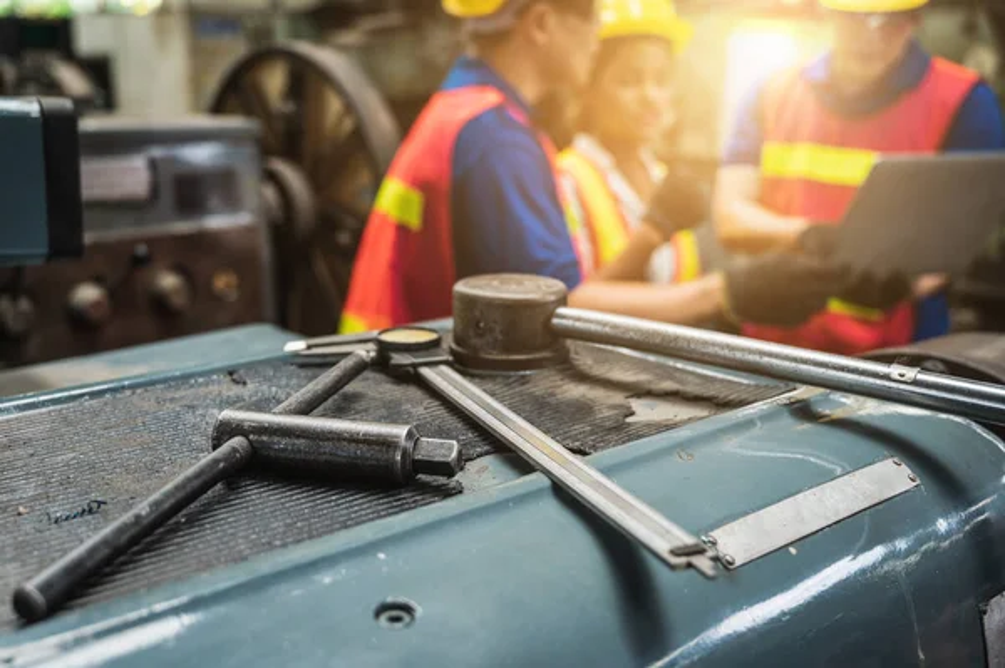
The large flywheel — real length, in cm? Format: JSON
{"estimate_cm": 64}
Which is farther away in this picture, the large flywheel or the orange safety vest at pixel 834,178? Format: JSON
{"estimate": "large flywheel"}
